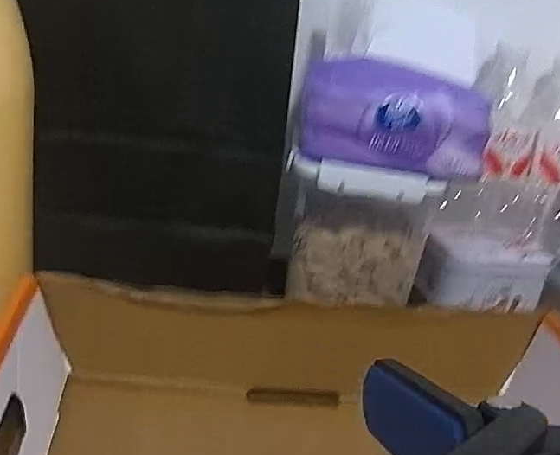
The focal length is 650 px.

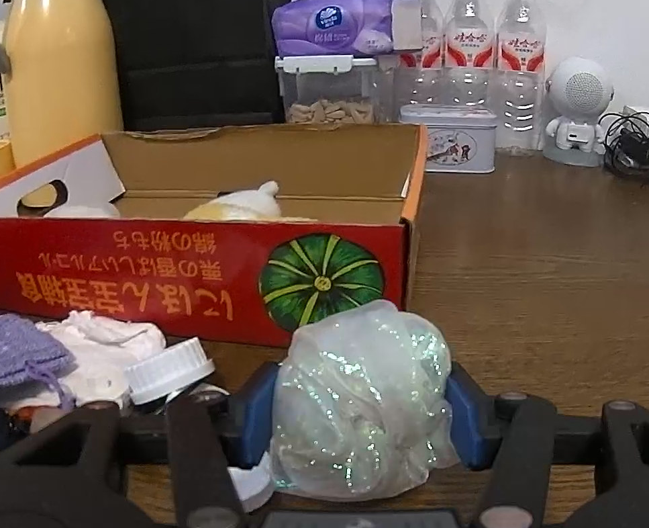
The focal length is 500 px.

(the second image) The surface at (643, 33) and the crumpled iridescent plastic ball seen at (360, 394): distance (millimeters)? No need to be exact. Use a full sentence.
The actual distance between the surface at (643, 33) and the crumpled iridescent plastic ball seen at (360, 394) is close to 667 mm.
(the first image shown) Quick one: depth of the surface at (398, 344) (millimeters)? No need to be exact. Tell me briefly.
The scene depth at the surface at (398, 344) is 396 mm.
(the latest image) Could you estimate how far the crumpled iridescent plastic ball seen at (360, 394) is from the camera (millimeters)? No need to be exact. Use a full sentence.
Along the camera's viewing axis, the crumpled iridescent plastic ball seen at (360, 394) is 121 mm out.
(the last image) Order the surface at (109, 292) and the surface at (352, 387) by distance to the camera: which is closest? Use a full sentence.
Looking at the surface at (109, 292) and the surface at (352, 387), what sits nearer the lens is the surface at (352, 387).
